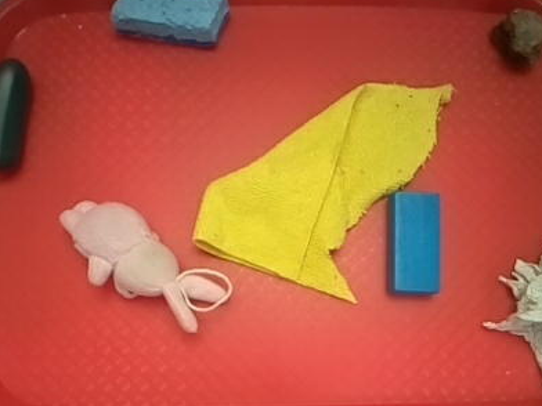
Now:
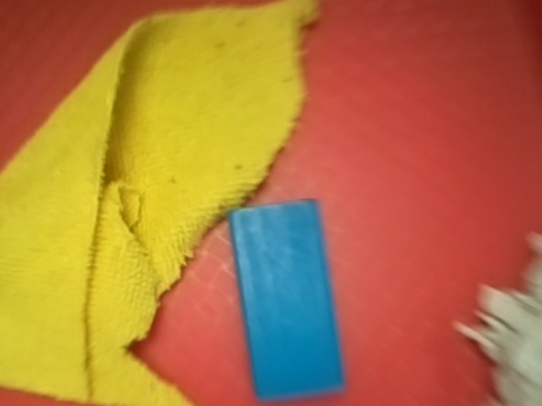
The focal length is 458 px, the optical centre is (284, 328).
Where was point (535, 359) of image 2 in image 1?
[540, 299]
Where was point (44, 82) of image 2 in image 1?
[296, 104]
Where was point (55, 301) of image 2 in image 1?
[297, 220]
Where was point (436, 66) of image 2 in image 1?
[507, 137]
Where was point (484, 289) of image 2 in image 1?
[517, 260]
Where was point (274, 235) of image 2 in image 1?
[415, 208]
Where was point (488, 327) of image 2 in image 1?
[517, 280]
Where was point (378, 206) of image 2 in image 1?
[466, 205]
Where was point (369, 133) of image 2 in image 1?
[467, 166]
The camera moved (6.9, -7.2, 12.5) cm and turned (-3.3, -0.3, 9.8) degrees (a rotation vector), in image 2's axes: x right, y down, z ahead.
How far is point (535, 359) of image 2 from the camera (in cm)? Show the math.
In image 1: (540, 299)
Lens distortion: too large to triangulate
Depth ≈ 14.1 cm
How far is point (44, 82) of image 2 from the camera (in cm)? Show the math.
In image 1: (296, 104)
Lens distortion: too large to triangulate
Depth ≈ 15.6 cm
